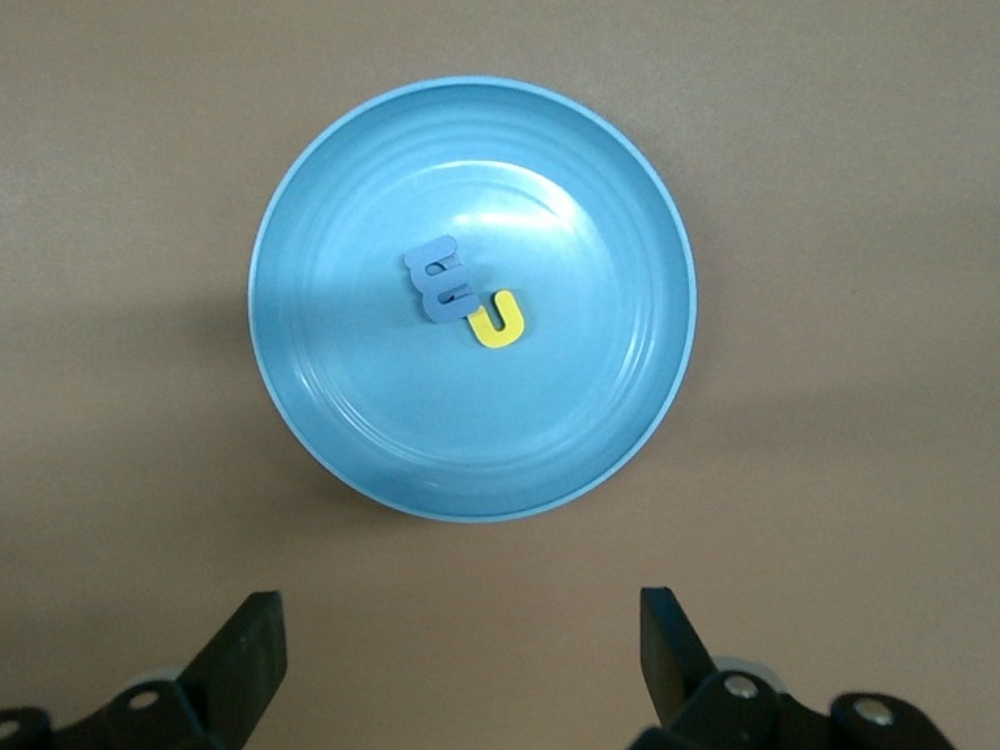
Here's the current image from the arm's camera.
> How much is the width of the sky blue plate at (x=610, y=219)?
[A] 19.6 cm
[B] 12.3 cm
A
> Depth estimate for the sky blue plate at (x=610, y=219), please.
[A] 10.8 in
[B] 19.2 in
A
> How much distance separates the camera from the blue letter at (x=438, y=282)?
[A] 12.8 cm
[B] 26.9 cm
B
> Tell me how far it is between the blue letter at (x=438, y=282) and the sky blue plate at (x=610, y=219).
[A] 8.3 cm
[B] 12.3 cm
A
